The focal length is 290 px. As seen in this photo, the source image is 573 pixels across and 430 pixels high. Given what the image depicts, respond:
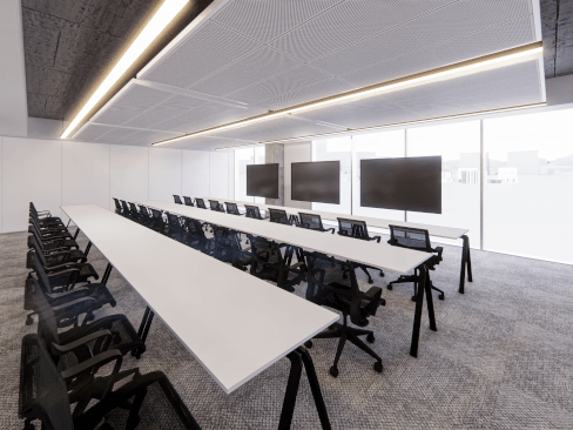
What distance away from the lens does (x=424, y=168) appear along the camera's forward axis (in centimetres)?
488

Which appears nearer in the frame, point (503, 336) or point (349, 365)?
point (349, 365)

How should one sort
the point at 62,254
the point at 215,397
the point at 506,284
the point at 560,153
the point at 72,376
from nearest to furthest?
the point at 72,376 < the point at 215,397 < the point at 62,254 < the point at 506,284 < the point at 560,153

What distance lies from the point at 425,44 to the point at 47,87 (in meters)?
5.75

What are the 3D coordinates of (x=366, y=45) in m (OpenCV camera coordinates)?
(0.70, -1.50, 2.58)

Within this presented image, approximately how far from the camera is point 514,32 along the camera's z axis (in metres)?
2.44

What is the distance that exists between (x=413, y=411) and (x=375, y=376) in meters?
0.37

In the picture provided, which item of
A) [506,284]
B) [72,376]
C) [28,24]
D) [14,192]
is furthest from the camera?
[14,192]

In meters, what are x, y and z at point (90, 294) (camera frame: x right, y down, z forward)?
(-1.61, 0.65, 2.31)

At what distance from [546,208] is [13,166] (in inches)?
485

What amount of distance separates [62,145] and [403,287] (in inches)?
375

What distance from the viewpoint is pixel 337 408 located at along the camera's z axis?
1.88 m

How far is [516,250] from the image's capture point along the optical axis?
5.88 metres

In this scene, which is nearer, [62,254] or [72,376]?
[72,376]

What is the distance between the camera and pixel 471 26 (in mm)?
2332

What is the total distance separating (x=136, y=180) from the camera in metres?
9.81

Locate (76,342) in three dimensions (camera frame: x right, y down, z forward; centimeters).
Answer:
(-107, 65, 143)

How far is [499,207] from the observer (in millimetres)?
6038

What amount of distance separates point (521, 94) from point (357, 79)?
98.8 inches

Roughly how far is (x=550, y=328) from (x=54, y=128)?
417 inches

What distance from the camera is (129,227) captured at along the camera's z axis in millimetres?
3961

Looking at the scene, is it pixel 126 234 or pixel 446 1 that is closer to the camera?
pixel 446 1

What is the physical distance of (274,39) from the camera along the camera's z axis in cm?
243
